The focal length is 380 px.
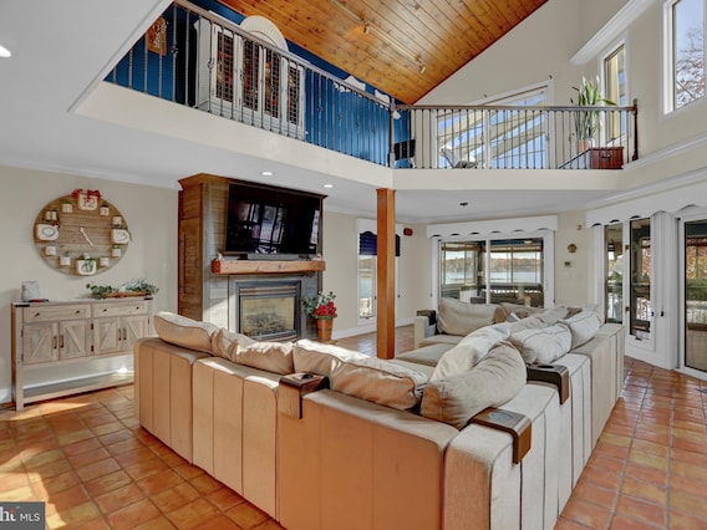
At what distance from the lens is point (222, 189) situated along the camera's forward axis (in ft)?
16.0

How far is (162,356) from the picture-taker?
2.70 metres

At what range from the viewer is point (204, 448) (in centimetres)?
233

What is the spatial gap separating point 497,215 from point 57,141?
6817 mm

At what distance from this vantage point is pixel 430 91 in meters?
8.29

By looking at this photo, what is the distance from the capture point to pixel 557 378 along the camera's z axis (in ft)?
6.07

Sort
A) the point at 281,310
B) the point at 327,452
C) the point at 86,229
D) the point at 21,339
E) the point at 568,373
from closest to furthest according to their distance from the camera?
the point at 327,452
the point at 568,373
the point at 21,339
the point at 86,229
the point at 281,310

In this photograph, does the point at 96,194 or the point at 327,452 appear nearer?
the point at 327,452

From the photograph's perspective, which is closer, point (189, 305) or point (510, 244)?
point (189, 305)

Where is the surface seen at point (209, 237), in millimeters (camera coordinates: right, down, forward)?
(-1829, -357, 4824)

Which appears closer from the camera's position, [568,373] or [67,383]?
[568,373]

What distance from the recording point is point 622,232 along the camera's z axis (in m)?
5.52

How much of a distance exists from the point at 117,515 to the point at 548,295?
689 centimetres

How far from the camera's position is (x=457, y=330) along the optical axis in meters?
4.57

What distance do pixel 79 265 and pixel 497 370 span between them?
450 centimetres

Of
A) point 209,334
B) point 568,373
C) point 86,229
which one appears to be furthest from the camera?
point 86,229

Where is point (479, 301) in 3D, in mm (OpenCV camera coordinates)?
(2674, 776, 7941)

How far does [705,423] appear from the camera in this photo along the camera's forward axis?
123 inches

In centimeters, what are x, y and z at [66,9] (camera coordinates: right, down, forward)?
(-115, -103, 153)

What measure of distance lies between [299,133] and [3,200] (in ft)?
11.1

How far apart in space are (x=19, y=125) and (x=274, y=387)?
2953 mm

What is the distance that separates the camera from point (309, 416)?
1640mm

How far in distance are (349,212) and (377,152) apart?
144 cm
